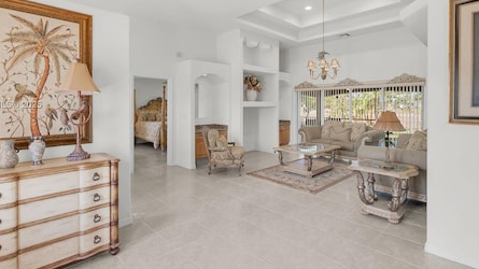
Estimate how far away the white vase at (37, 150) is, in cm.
223.8
